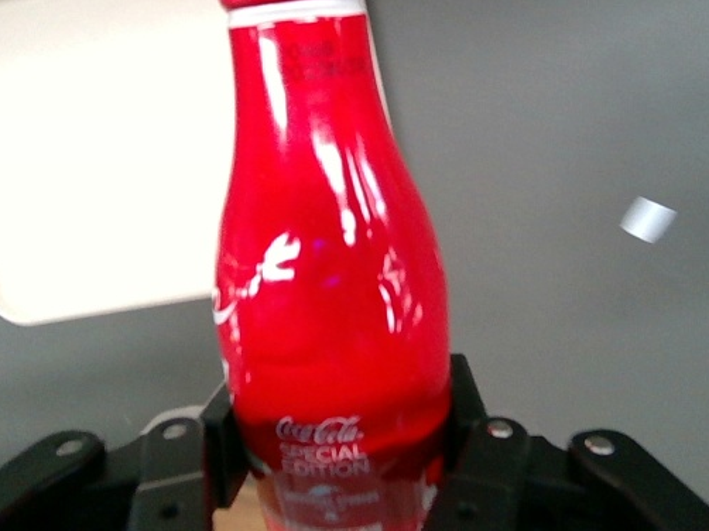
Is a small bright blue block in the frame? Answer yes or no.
no
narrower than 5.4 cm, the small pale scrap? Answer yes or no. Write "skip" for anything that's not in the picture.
yes
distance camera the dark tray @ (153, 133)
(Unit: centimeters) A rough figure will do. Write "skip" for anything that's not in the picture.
skip
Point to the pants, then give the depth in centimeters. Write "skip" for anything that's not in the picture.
skip
